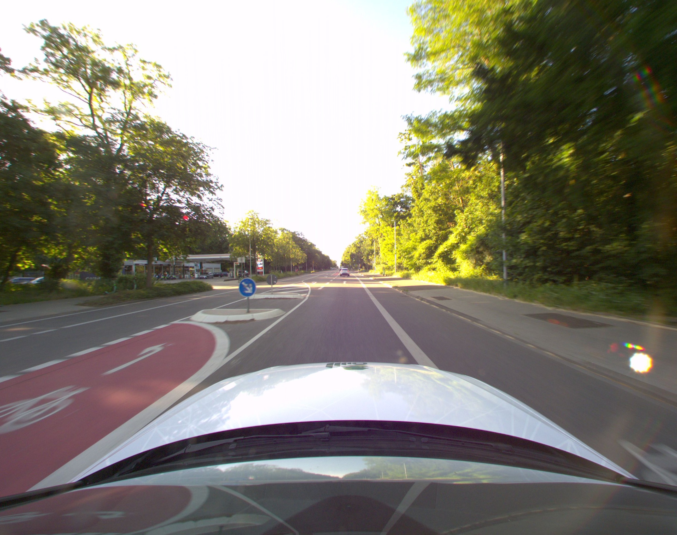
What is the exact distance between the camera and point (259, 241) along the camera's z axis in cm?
3598

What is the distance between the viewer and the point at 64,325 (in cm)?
802

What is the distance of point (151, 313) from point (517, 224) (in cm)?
1510

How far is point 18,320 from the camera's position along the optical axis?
979 cm

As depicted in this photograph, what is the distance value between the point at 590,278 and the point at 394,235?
3371 cm

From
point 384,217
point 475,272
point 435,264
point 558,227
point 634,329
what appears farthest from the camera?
point 384,217

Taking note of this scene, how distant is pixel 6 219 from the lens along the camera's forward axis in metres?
12.9

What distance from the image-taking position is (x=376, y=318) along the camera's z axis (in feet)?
25.0

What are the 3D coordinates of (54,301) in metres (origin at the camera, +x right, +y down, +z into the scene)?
(-17.48, 2.09, 15.32)

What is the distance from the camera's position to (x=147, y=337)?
5.77 m

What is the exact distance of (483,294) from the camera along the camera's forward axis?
11860mm

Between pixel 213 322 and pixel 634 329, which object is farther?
pixel 213 322

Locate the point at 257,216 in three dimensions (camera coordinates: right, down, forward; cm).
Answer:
(-1242, -708, 3666)

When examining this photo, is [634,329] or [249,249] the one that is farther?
[249,249]

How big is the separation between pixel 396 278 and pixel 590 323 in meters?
25.2

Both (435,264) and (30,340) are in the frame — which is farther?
(435,264)

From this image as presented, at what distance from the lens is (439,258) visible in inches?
844

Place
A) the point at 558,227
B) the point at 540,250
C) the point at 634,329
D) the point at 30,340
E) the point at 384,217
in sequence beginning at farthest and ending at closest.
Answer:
1. the point at 384,217
2. the point at 540,250
3. the point at 558,227
4. the point at 30,340
5. the point at 634,329

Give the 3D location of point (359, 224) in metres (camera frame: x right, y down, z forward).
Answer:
(4.67, -11.81, 72.17)

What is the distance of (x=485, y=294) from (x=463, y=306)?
12.1 ft

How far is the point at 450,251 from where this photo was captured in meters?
21.4

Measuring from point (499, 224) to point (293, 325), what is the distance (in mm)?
10043

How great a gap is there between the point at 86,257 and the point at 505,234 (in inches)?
1314
